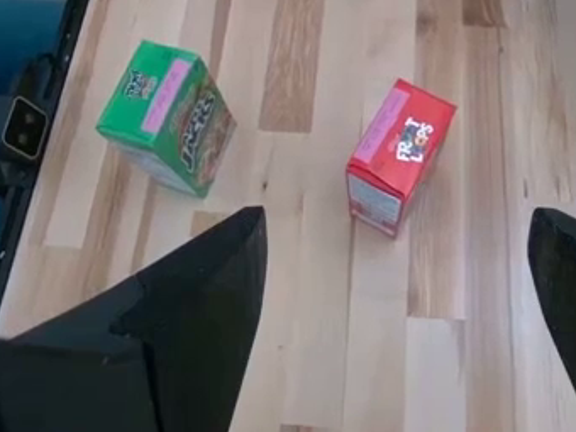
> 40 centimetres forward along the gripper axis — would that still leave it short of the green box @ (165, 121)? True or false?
False
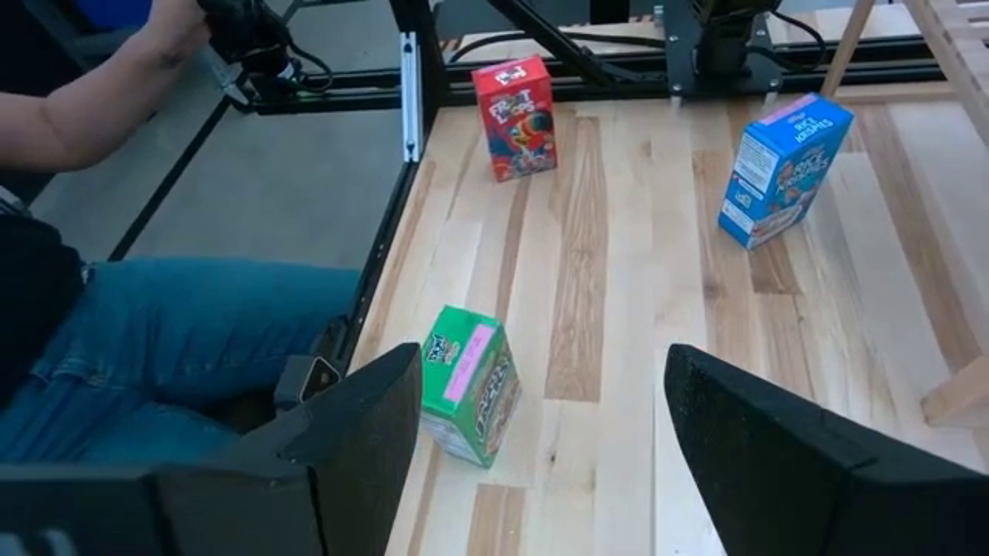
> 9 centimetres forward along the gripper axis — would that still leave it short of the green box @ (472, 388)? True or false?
True
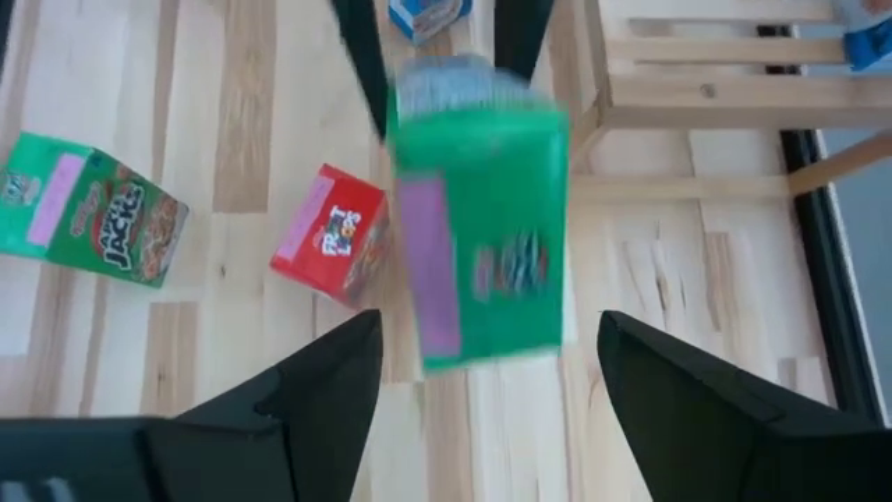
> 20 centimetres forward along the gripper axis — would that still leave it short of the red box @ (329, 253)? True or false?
False
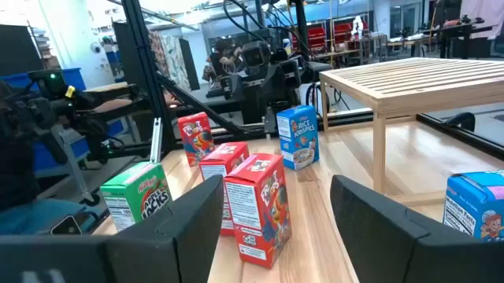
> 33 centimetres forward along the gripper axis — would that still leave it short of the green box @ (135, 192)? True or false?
False
